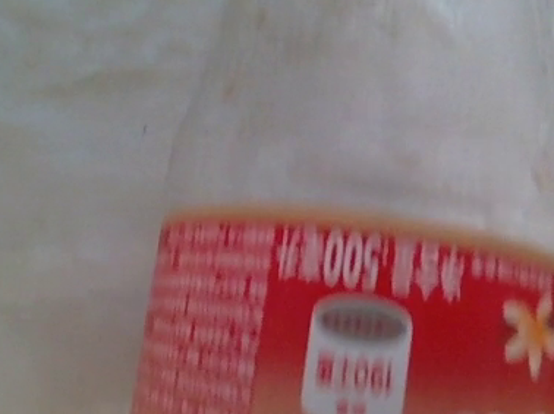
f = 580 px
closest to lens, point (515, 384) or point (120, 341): point (515, 384)
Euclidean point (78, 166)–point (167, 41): 0.032 m
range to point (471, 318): 0.058 m
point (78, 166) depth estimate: 0.117 m
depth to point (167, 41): 0.124 m
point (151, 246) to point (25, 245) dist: 0.023 m
